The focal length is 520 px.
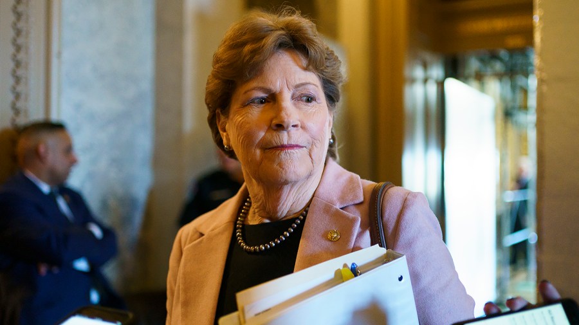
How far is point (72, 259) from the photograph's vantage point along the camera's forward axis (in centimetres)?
308

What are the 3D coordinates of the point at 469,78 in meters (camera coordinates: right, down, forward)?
(1.77, -0.82, 5.07)

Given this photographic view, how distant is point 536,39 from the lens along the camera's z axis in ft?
7.09

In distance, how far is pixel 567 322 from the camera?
37.5 inches

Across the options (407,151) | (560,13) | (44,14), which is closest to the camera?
(560,13)

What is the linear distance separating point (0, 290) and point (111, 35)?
7.45 ft

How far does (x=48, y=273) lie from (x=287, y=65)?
7.73ft

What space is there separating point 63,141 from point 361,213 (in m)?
2.63

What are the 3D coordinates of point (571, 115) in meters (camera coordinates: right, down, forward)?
(1.14, -0.19, 2.08)

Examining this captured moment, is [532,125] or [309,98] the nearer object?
[309,98]

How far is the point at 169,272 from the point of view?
1.69 meters

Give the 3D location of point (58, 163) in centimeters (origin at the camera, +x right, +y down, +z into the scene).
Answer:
(-148, 1, 332)

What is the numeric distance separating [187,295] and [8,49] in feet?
8.51

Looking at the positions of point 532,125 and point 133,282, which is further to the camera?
point 532,125

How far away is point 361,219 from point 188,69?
3.50 meters

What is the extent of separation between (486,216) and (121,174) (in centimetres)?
424

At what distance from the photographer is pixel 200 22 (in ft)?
15.0

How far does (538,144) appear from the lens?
218 centimetres

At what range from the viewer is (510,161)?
1176 centimetres

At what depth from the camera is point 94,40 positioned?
4.15 meters

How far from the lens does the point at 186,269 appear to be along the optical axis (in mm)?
1565

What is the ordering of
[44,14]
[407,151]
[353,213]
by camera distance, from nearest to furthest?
[353,213] → [44,14] → [407,151]
